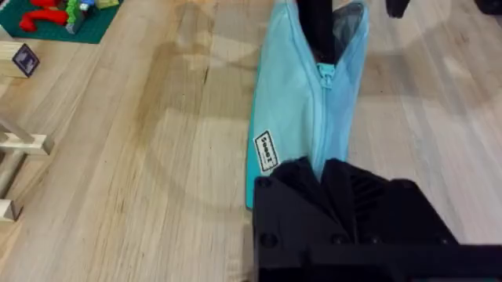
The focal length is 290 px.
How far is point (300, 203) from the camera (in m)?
0.125
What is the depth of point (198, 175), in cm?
27.6
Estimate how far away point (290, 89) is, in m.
0.231
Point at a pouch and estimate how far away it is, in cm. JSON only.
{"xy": [302, 102], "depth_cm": 22.1}
